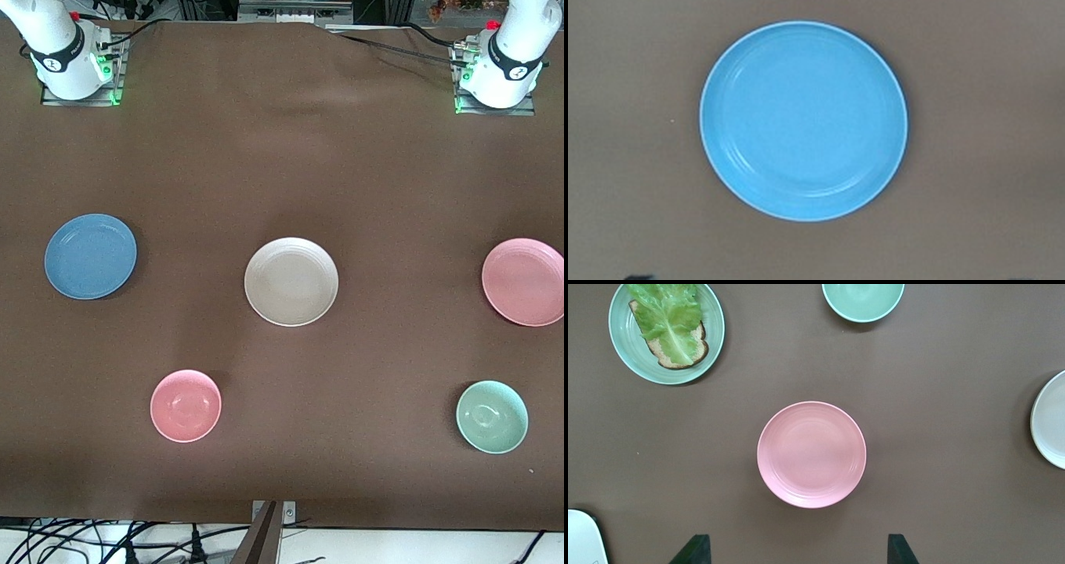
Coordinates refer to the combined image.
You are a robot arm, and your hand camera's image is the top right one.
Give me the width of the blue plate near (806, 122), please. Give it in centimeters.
Around 20.3 cm, I'd say.

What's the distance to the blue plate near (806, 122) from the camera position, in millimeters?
Estimated at 583 mm.

